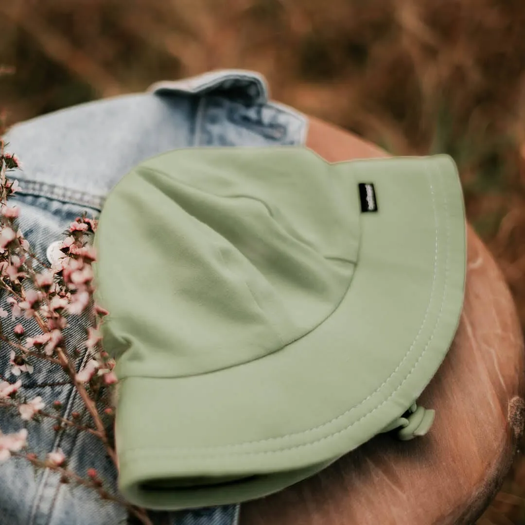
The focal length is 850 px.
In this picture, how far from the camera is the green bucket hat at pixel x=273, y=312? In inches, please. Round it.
20 inches

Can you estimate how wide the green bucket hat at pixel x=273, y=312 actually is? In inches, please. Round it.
10 inches

